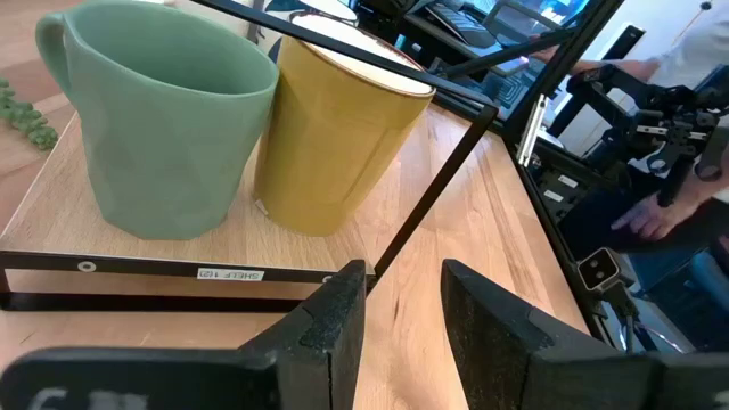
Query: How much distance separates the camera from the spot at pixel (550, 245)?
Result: 51.5 cm.
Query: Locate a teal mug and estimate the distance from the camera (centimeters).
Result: (171, 125), 15.8 cm
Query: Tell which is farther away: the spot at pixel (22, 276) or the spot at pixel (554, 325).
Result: The spot at pixel (22, 276).
